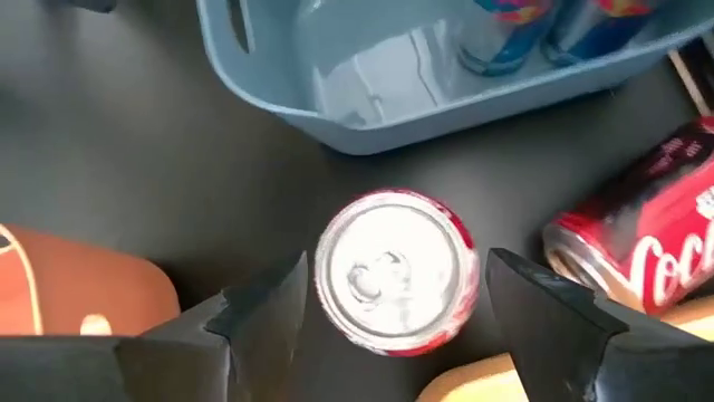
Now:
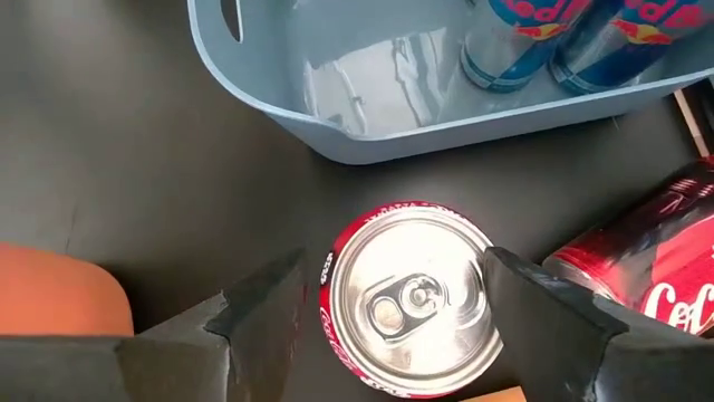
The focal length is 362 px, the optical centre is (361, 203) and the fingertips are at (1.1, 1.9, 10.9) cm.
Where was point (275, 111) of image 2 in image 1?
[282, 110]
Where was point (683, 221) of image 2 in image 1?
[670, 181]
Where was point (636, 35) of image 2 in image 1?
[613, 8]
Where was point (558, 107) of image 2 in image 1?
[539, 84]
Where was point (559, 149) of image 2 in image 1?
[560, 122]
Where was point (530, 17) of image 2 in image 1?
[508, 2]
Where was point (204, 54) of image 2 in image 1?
[217, 66]
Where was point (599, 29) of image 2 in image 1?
[582, 6]
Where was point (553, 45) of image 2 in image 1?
[543, 26]
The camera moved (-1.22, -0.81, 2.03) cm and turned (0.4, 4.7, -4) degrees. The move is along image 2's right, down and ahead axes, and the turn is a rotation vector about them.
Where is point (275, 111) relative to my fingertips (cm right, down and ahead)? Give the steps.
Match in image 1: (282, 110)
Lens distortion: small
With the camera's turn undone = (282, 110) rotated by (-0.4, -4.7, 4) degrees = (257, 104)
Disparity in x = 257 − 275 = -18 px
Pixels from centre = 257 − 361 = -104 px
Depth = (focal length × move right − pixels from centre × move ahead) ÷ disparity = (362 × (-1.22) − (-104) × 2.03) ÷ (-18) = (-441.64 − (-211.12)) ÷ (-18) = -230.52 ÷ (-18) = 12.8 cm
Right of the camera = (x − centre x) × depth ÷ focal length = (275 − 361) × 12.8 ÷ 362 = -3.0 cm
Down from the camera = (y − centre y) × depth ÷ focal length = (111 − 203) × 12.8 ÷ 362 = -3.3 cm
Offset = (right, down, depth) − fingertips = (-3.0, -3.3, 12.8) − (1.1, 1.9, 10.9) = (-4.1, -5.2, 1.9) cm
Between the fingers? no
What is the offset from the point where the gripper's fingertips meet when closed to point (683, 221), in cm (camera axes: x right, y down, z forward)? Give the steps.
Match in image 1: (670, 181)
Lens distortion: small
With the camera's turn undone = (670, 181) rotated by (-0.4, -4.7, 4) degrees = (623, 204)
Disparity in x = 623 − 683 = -60 px
Pixels from centre = 623 − 361 = 262 px
Depth = (focal length × move right − pixels from centre × move ahead) ÷ disparity = (362 × (-1.22) − 262 × 2.03) ÷ (-60) = (-441.64 − 531.86) ÷ (-60) = -973.5 ÷ (-60) = 16.2 cm
Right of the camera ≈ 14.6 cm
Down from the camera ≈ 0.8 cm
Offset = (right, down, depth) − fingertips = (14.6, 0.8, 16.2) − (1.1, 1.9, 10.9) = (13.5, -1.1, 5.3) cm
Between the fingers? no
